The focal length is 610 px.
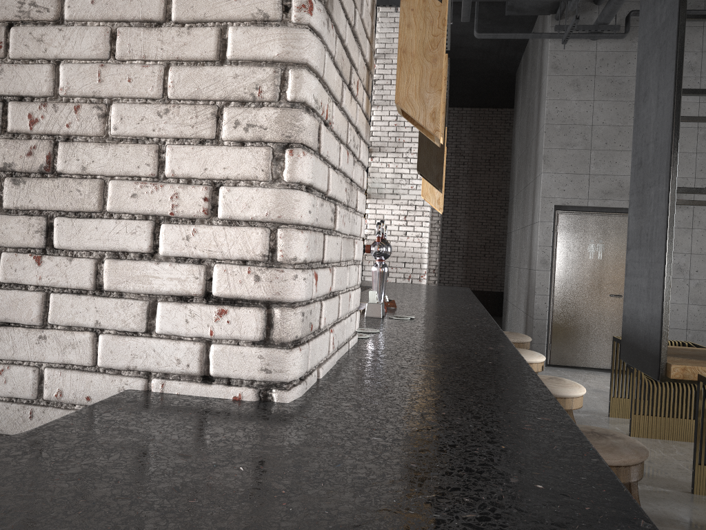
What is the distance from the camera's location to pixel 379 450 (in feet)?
2.69

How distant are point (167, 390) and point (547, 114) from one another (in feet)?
24.9

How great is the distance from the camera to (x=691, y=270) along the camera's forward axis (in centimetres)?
755

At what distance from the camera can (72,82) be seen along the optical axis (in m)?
1.10

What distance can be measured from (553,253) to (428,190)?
4.86 m

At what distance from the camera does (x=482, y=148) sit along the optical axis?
14.7 meters

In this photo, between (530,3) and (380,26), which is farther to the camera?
(380,26)

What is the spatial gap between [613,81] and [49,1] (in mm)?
7816

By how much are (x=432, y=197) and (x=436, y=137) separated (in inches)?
76.2

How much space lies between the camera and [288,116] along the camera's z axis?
3.43 ft

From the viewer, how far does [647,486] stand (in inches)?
149

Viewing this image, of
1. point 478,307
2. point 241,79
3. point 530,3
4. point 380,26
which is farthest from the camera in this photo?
point 380,26

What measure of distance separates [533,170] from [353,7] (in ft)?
25.0

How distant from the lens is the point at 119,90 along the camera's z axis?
109 cm

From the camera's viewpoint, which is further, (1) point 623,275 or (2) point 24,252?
(1) point 623,275

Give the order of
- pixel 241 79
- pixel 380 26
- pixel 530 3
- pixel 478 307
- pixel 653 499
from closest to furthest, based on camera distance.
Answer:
pixel 241 79 → pixel 478 307 → pixel 653 499 → pixel 530 3 → pixel 380 26

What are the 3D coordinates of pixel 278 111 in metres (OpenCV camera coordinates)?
(-0.13, -0.24, 1.05)

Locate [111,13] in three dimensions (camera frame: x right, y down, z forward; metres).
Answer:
(-0.43, -0.42, 1.09)

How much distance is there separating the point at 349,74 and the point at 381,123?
22.4ft

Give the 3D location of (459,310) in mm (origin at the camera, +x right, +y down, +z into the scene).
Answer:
(533, 292, 3061)

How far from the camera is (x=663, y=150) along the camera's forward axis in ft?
13.1

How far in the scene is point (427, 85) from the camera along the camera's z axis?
1656 mm

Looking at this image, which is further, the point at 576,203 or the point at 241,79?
the point at 576,203
